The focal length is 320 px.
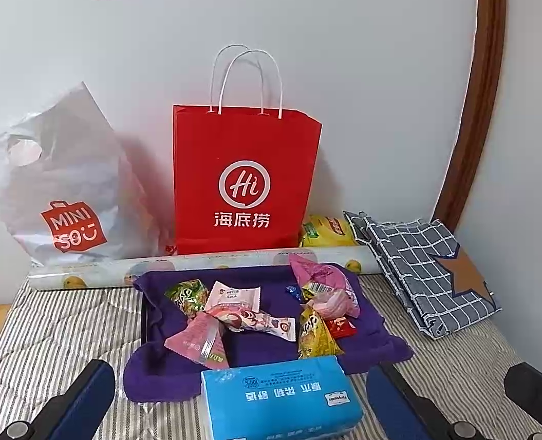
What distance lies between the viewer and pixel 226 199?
0.521 m

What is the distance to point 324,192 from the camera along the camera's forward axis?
0.691m

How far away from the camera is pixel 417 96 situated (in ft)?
2.056

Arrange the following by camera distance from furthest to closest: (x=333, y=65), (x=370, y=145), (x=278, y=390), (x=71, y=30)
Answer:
(x=370, y=145) > (x=333, y=65) > (x=71, y=30) > (x=278, y=390)

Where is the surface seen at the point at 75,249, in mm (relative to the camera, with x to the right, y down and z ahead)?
(-311, 36, 435)

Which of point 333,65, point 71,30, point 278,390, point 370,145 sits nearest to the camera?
point 278,390

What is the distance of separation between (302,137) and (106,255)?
367mm

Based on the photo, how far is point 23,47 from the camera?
1.208 ft

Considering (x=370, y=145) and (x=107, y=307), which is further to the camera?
(x=370, y=145)

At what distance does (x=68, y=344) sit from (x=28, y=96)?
0.441 m

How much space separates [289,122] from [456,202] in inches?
21.49

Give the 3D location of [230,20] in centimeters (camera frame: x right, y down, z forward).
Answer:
(-5.9, -35.2, 46.7)

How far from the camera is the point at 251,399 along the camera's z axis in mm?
262

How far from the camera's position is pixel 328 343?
0.374m

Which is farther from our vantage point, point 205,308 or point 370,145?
point 370,145

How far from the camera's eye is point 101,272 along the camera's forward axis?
0.442 metres

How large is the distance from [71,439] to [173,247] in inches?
21.63

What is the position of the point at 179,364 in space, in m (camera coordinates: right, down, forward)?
(-0.112, 0.175, 0.346)

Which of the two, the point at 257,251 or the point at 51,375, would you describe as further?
the point at 257,251

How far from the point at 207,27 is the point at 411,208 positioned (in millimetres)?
635

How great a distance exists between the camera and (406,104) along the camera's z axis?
2.071ft

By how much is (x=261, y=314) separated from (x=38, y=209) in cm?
37.4

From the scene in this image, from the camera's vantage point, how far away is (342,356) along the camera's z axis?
35.8 cm
